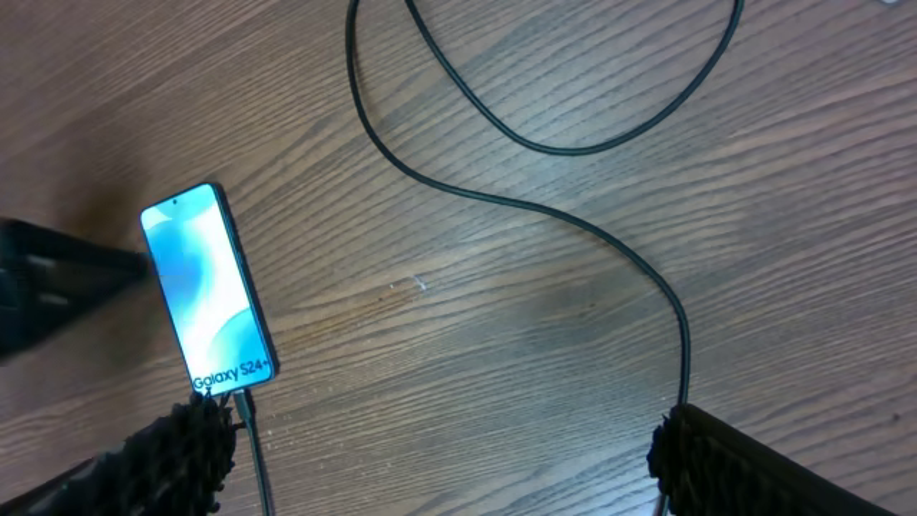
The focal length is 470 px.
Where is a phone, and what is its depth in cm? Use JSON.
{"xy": [208, 291], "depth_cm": 35.5}
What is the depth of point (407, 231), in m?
0.327
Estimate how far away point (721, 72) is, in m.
0.280
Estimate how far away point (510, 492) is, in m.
0.321
